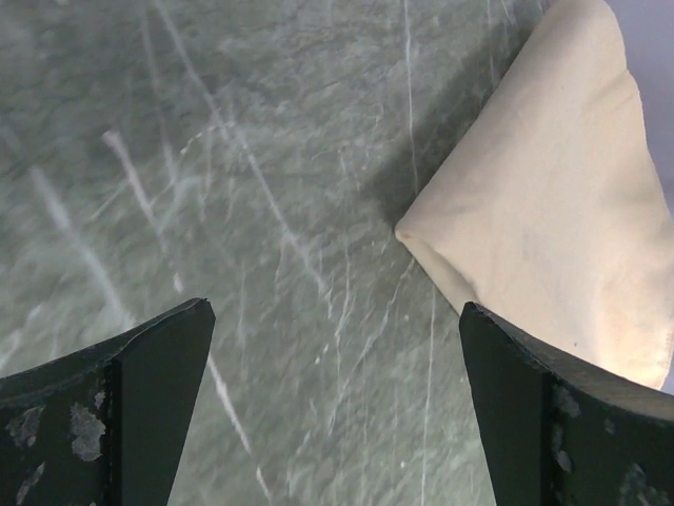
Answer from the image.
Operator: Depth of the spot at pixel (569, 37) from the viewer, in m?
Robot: About 0.385 meters
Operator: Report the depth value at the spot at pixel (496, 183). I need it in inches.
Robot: About 12.7 inches
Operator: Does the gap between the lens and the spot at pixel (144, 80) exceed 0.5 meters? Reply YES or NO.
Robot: NO
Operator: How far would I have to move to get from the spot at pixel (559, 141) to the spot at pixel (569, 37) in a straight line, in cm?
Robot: About 9.2 centimeters
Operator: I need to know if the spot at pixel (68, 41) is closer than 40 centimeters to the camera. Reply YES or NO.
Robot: YES
